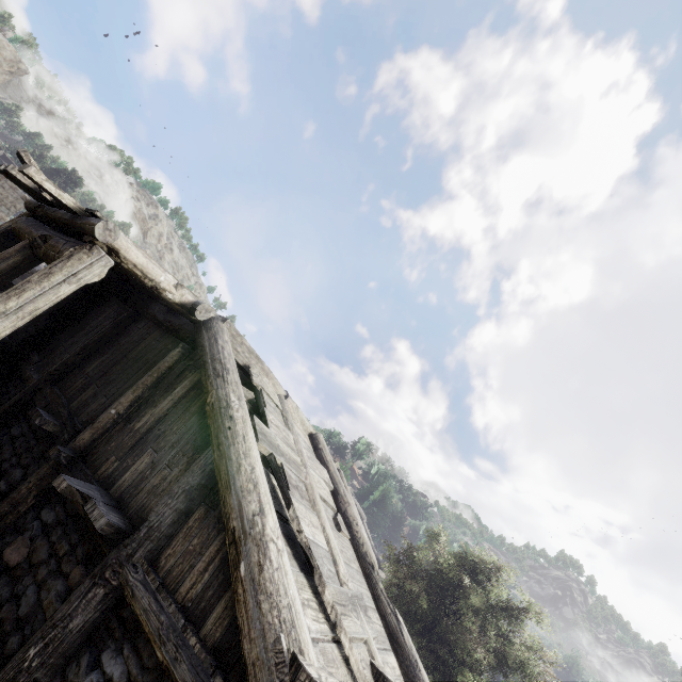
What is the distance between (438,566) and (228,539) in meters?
17.1

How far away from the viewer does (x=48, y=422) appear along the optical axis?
540cm

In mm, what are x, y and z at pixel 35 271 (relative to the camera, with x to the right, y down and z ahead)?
(-19599, -4481, 21891)

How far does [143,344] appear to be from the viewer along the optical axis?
22.1 ft

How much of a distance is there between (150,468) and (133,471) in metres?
0.27

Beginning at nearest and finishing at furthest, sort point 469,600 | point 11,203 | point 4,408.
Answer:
1. point 4,408
2. point 469,600
3. point 11,203

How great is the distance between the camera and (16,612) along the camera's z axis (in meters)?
3.78

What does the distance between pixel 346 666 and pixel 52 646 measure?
2943 mm

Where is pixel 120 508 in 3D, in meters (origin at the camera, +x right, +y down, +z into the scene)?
(-2.78, 2.12, 4.31)

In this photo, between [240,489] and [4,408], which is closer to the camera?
[240,489]

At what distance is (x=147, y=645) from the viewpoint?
10.5 feet

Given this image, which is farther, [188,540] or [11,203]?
[11,203]

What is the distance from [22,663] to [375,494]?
47254mm

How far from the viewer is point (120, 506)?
14.3 ft

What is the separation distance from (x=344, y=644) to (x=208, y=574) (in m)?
1.74

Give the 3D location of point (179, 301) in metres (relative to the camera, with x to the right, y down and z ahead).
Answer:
(-2.81, -0.70, 5.94)

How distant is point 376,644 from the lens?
536 centimetres

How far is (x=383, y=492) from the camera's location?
47.8 meters

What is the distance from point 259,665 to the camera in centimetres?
273

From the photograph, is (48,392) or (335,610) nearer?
(335,610)

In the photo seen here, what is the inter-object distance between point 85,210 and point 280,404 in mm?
5006

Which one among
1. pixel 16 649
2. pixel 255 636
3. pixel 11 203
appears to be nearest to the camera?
pixel 255 636

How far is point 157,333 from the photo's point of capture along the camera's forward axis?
6.89m
